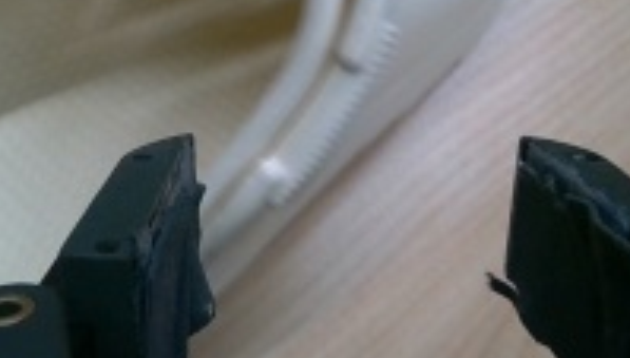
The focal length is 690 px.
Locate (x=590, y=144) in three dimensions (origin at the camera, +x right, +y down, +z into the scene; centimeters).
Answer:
(8.6, -1.1, 21.9)

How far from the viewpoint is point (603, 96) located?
0.226 metres

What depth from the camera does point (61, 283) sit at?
73mm

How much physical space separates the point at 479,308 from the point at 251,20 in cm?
10.6

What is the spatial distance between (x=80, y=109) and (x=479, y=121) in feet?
0.391

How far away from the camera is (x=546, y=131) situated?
21.9cm

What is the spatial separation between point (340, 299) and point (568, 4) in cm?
13.1

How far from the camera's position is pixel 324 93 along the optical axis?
130 millimetres

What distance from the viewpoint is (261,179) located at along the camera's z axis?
0.118 metres

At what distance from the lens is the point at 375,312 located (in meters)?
0.189

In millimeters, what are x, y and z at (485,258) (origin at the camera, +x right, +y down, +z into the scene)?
(49, 23, 200)

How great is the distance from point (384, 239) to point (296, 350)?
4.0 centimetres

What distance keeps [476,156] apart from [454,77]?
0.027 metres

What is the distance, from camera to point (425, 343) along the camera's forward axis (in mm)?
188

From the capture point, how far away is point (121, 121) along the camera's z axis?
0.633 feet

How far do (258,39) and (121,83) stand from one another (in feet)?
0.137

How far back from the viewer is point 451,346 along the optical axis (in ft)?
0.621

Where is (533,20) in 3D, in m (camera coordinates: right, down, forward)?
(0.072, -0.053, 0.231)
